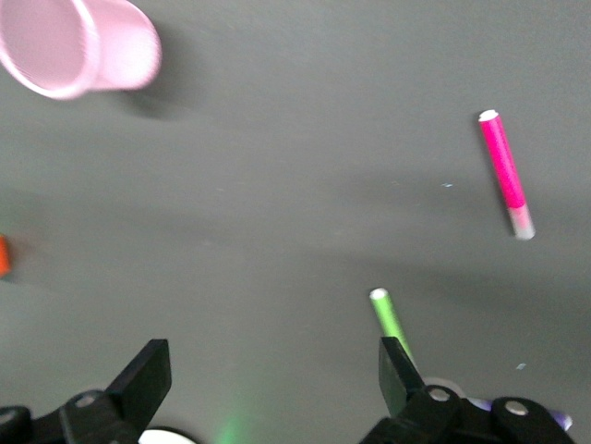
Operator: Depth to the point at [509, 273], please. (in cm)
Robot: Around 38 cm.
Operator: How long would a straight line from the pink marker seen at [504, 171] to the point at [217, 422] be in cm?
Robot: Roughly 52 cm in a straight line.
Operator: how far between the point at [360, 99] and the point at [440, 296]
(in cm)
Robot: I'd say 23 cm.
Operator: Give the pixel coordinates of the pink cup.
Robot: [75, 42]
